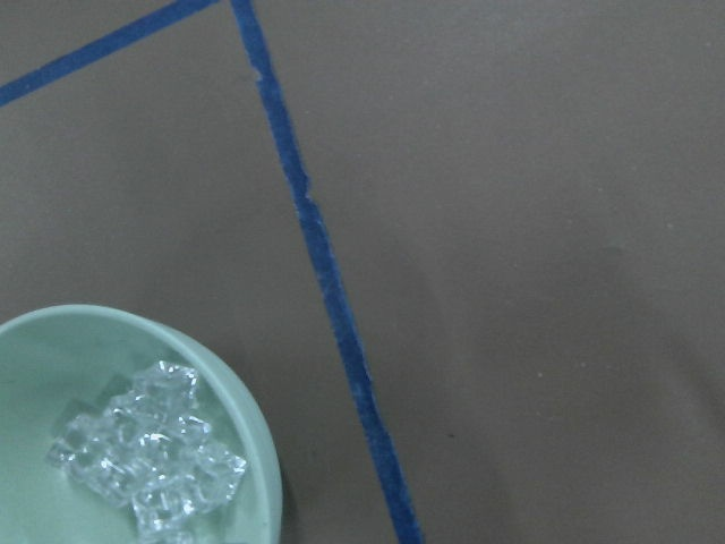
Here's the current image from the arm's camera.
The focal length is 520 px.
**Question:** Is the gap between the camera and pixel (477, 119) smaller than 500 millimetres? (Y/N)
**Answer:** Y.

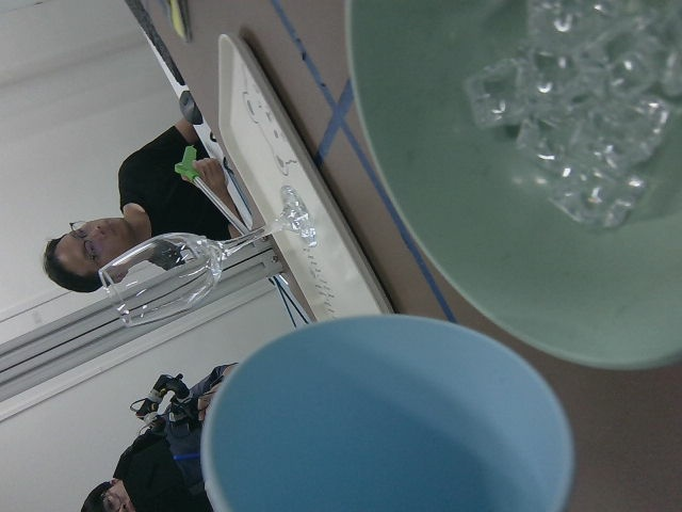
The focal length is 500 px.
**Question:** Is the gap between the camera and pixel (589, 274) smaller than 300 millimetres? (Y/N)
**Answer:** Y.

